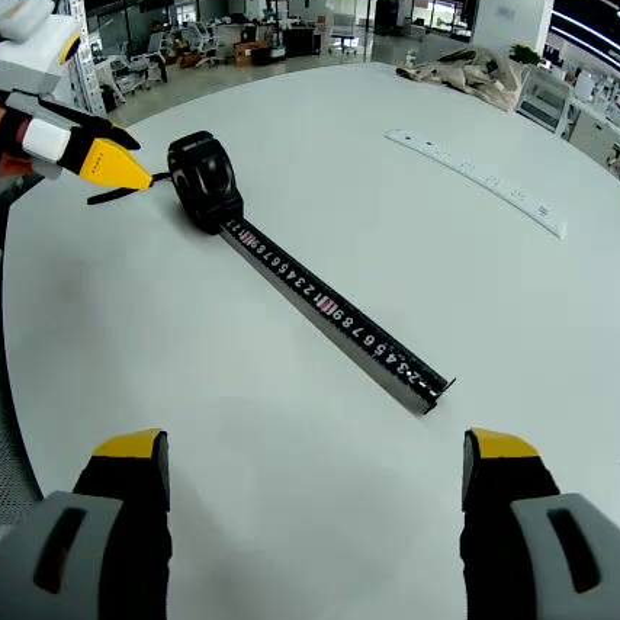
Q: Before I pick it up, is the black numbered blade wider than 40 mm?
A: nope
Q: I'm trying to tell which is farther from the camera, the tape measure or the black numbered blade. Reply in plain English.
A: The tape measure lies farther out.
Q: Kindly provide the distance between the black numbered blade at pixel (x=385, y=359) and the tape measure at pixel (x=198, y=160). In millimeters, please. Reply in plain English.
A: Roughly 217 mm in a straight line.
